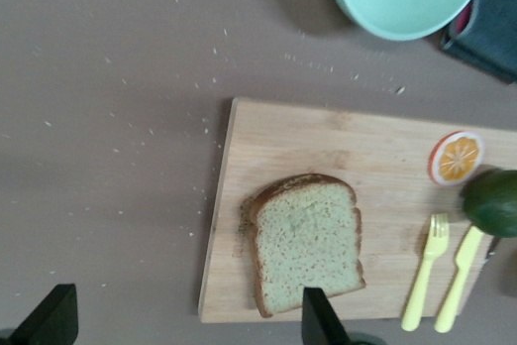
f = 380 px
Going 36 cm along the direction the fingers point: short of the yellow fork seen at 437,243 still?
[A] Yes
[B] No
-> [B] No
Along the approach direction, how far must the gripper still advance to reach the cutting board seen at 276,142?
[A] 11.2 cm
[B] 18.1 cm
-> [B] 18.1 cm
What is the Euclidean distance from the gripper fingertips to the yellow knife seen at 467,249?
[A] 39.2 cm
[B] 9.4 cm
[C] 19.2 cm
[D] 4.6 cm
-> [A] 39.2 cm
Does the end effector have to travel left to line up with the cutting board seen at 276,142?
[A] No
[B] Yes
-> [A] No
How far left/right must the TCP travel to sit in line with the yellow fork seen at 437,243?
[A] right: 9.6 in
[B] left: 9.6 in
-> [A] right: 9.6 in
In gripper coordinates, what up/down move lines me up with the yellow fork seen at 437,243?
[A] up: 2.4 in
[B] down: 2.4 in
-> [B] down: 2.4 in
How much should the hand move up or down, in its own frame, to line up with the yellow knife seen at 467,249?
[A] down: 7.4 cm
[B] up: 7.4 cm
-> [A] down: 7.4 cm
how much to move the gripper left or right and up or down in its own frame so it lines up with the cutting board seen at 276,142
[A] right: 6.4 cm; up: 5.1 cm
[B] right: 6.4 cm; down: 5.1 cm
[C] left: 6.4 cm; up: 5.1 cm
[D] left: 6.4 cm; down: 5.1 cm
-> [A] right: 6.4 cm; up: 5.1 cm
